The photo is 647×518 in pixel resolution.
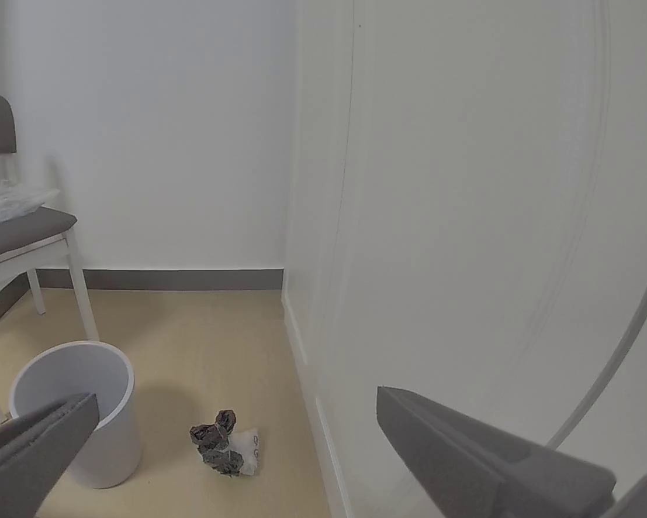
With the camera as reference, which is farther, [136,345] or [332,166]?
[136,345]

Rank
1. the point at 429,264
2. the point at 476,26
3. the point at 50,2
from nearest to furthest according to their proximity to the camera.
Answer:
the point at 476,26, the point at 429,264, the point at 50,2

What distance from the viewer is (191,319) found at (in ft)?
3.123

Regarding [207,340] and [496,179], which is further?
[207,340]

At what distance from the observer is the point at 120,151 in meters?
0.814

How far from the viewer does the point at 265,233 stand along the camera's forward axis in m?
1.107

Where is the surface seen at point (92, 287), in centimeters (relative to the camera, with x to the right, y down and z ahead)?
(-90.7, 12.5, 96.5)

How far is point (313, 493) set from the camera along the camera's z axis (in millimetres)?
537

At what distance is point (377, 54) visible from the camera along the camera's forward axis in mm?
334

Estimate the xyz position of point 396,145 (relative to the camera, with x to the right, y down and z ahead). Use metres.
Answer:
(0.084, -0.121, 0.326)

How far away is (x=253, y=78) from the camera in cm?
86.7

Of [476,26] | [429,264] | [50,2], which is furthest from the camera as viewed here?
[50,2]

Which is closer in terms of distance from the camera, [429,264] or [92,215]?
[429,264]

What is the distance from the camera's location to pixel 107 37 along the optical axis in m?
0.645

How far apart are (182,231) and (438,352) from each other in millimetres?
969

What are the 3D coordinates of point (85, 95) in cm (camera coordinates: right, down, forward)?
(-74.6, -54.7, 69.5)

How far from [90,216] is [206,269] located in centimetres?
48.8

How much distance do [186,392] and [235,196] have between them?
0.658m

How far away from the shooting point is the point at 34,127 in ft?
2.172

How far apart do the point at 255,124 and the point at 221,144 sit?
0.133 meters

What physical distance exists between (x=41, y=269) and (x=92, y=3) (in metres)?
1.041

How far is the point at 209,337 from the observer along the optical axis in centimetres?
89.5

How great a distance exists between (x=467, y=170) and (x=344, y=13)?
34.6 cm
